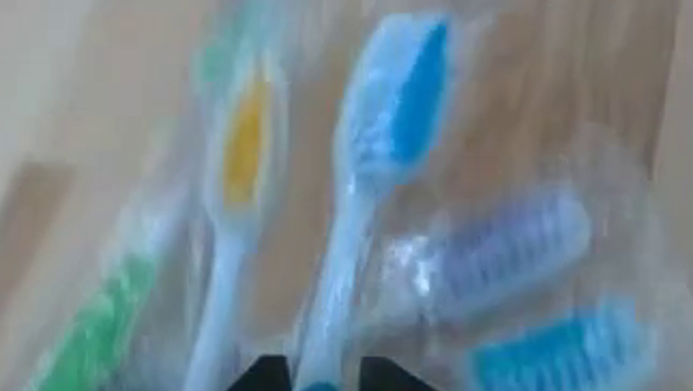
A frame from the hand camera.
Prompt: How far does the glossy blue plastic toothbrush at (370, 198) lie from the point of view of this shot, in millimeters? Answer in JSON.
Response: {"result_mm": 144}

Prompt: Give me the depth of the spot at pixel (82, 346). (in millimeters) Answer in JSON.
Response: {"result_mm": 135}

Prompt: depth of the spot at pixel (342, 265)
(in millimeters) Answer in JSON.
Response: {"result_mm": 138}

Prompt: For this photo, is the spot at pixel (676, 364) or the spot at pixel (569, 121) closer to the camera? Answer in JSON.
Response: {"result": "spot at pixel (676, 364)"}

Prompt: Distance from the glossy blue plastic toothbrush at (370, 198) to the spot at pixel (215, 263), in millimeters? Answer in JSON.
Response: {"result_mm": 34}

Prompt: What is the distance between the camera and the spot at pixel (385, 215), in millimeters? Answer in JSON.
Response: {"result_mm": 142}

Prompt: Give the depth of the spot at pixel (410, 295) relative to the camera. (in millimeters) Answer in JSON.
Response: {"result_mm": 133}

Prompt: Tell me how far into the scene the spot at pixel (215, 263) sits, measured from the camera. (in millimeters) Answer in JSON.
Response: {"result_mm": 141}

